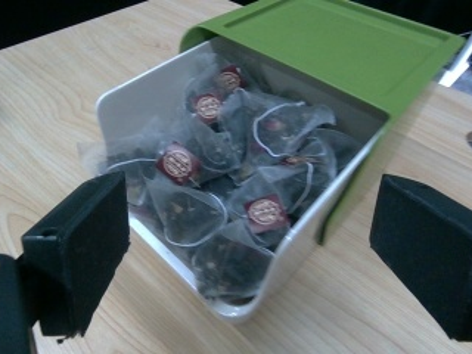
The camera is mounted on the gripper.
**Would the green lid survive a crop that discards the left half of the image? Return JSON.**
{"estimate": "yes"}

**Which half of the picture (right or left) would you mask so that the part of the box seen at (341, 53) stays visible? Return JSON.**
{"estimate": "left"}

